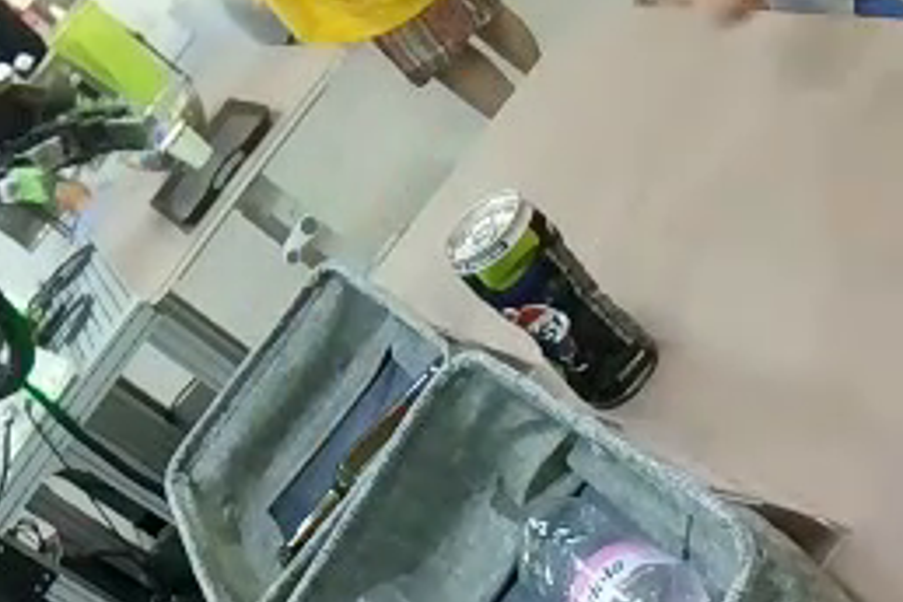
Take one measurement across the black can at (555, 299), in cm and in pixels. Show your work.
Actual span ≈ 14.2 cm
Edge pixels: (469, 213), (642, 386)
Span in the image = √((642 - 469)² + (386 - 213)²) = 245 px
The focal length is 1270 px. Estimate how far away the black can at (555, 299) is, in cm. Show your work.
Distance from the camera = focal length · actual span / span in the image = 1270 · 14.2 / 245 = 73.6 cm
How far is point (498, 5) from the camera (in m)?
2.516
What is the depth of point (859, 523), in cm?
53.2
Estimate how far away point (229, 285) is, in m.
2.349
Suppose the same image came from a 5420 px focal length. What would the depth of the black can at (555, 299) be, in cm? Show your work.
Distance from the camera = focal length · actual span / span in the image = 5420 · 14.2 / 245 = 314.1 cm
